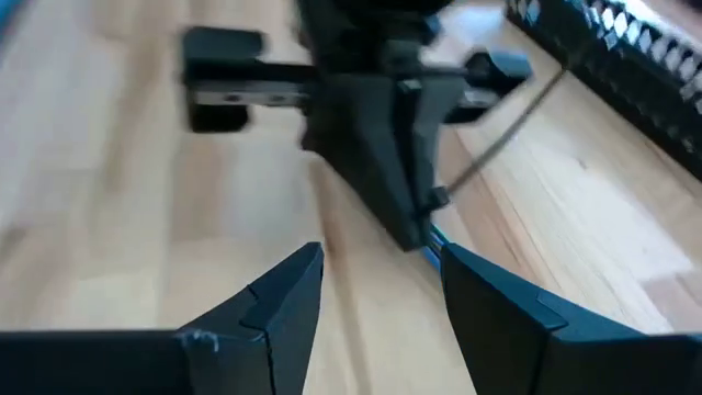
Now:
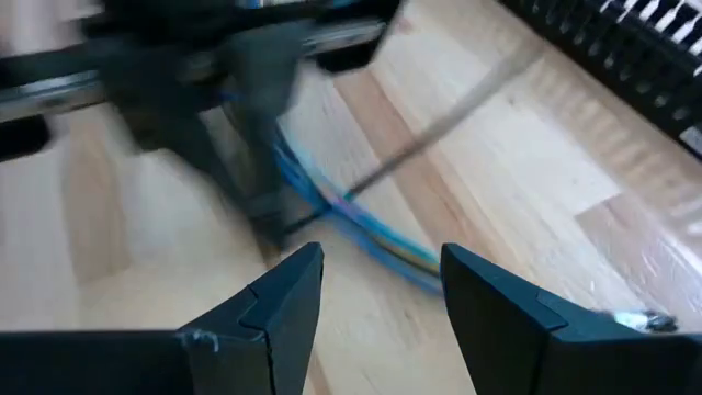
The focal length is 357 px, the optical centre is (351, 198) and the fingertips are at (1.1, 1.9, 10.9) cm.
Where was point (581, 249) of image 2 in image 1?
[646, 315]
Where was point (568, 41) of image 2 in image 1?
[647, 121]
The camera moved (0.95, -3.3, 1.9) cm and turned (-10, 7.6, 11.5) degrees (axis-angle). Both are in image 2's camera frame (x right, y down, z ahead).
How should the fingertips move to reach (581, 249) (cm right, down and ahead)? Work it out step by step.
In image 1: (646, 315)
Lens distortion: small
Without the rotation = (646, 315) rotated by (10, -7.6, -11.5) degrees = (577, 193)
Parallax in y = 193 - 249 = -56 px
Pixels from centre = 193 - 198 = -5 px
Depth = (focal length · move down - pixels from centre · move ahead) / parallax = (357 · (-3.3) - (-5) · 1.9) / (-56) = (-1178.1 - (-9.5)) / (-56) = -1168.6 / (-56) = 20.9 cm
Right of the camera ≈ 13.7 cm
Down from the camera ≈ 3.0 cm
From the fingertips = (right, down, depth) - fingertips = (13.7, 3.0, 20.9) - (1.1, 1.9, 10.9) = (12.6, 1.1, 10.0) cm
If I closed now, would that point be between the fingertips? no
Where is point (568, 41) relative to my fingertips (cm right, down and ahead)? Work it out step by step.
In image 1: (647, 121)
Lens distortion: small
Without the rotation = (647, 121) rotated by (10, -7.6, -11.5) degrees = (565, 11)
Parallax in y = 11 - 41 = -30 px
Pixels from centre = 11 - 198 = -187 px
Depth = (focal length · move down - pixels from centre · move ahead) / parallax = (357 · (-3.3) - (-187) · 1.9) / (-30) = (-1178.1 - (-355.3)) / (-30) = -822.8 / (-30) = 27.4 cm
Right of the camera ≈ 16.9 cm
Down from the camera ≈ -12.3 cm
From the fingertips = (right, down, depth) - fingertips = (16.9, -12.3, 27.4) - (1.1, 1.9, 10.9) = (15.8, -14.2, 16.5) cm
If I closed now, would that point be between the fingertips? no
